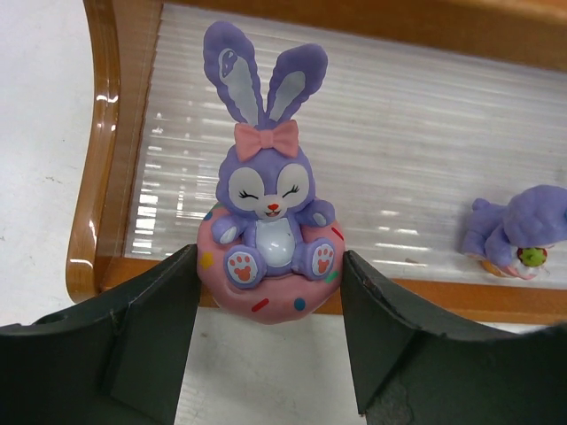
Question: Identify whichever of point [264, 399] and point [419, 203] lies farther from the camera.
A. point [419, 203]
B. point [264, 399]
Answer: A

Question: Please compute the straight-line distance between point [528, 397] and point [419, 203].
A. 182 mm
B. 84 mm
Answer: A

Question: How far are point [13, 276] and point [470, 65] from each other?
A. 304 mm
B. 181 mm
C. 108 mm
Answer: A

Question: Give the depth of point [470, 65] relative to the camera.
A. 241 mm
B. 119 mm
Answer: A

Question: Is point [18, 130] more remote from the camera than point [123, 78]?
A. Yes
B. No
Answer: A

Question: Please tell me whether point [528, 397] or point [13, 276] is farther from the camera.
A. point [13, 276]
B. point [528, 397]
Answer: A

